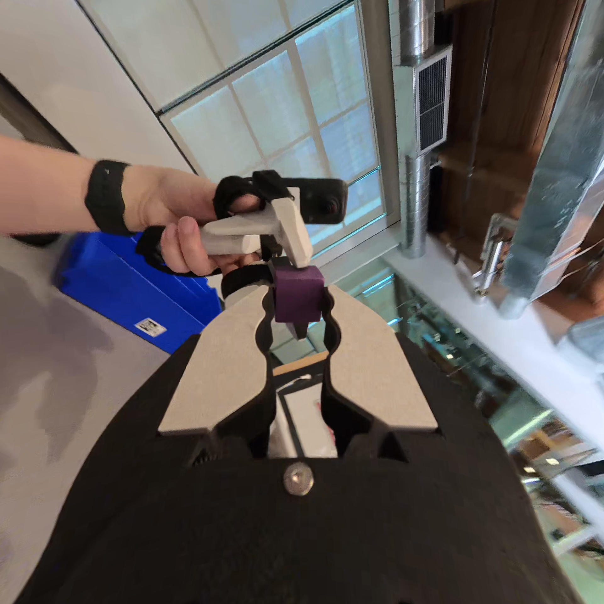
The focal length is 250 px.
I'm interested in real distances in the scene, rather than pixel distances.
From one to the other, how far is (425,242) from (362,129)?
1.618 metres

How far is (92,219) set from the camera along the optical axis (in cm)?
24.6

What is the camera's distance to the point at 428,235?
12.326 ft

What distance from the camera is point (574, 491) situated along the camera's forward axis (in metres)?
2.676

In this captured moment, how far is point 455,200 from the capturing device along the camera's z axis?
10.793 feet

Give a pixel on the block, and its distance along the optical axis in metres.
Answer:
[299, 294], 0.127 metres

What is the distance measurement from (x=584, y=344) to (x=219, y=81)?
3773 mm

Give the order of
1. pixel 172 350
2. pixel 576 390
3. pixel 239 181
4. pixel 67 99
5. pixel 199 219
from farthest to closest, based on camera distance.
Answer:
pixel 576 390 → pixel 67 99 → pixel 172 350 → pixel 199 219 → pixel 239 181

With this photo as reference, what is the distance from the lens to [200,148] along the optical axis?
2480 millimetres

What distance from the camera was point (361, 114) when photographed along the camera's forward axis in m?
2.849

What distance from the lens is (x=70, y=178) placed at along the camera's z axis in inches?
9.07

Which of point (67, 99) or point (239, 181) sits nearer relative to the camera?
point (239, 181)

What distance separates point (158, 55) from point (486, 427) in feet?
9.830

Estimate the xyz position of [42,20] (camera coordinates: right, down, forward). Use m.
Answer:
(-1.700, -1.840, 1.658)

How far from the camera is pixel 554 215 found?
167.7 cm

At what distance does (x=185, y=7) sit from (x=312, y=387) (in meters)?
2.885

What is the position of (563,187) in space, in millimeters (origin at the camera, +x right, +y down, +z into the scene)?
(1595, -696, 1548)

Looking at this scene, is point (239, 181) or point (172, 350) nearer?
point (239, 181)
